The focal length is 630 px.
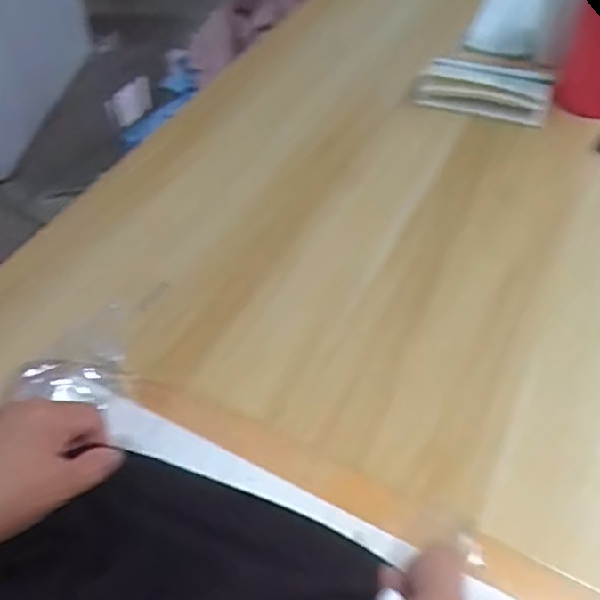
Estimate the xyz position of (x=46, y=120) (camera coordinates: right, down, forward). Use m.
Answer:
(-0.871, -0.617, 2.155)

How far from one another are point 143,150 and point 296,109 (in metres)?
0.18

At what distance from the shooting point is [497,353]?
1.549 feet

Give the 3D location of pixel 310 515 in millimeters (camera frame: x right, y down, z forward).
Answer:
(6, 133, 385)

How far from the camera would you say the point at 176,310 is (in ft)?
1.66

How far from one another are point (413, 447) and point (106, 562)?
0.21 m

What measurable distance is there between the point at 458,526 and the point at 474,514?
0.01 meters

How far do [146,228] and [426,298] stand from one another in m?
0.25

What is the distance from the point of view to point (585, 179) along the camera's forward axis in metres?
0.61

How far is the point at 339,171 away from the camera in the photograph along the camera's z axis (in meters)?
0.62

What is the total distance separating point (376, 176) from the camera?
2.044 feet

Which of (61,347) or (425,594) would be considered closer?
(425,594)

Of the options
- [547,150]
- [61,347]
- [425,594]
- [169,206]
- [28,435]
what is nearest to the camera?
[425,594]

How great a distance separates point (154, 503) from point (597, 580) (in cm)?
26.7

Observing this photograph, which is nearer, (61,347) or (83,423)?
(83,423)

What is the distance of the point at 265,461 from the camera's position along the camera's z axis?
1.386ft

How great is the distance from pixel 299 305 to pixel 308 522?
0.591 ft

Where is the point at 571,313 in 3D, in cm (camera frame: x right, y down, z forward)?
(21.5, 1.1, 49.7)

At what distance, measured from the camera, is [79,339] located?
0.49 m

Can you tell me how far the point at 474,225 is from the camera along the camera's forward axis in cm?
57.2

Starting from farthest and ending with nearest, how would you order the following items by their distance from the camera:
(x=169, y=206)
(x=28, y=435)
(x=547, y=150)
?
(x=547, y=150), (x=169, y=206), (x=28, y=435)

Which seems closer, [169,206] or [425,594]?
[425,594]

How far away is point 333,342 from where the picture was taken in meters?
0.48
